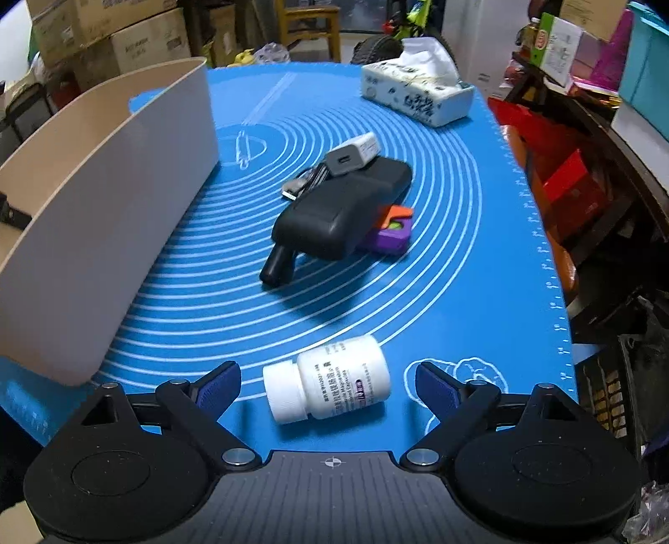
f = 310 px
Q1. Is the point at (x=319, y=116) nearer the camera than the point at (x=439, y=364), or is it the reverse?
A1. The point at (x=439, y=364)

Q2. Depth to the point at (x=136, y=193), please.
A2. Around 0.173 metres

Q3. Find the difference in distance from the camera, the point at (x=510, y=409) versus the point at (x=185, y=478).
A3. Around 0.035 metres

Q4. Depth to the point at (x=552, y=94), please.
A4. Around 0.735 metres

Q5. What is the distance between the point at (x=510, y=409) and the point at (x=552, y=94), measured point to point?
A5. Around 1.230 metres

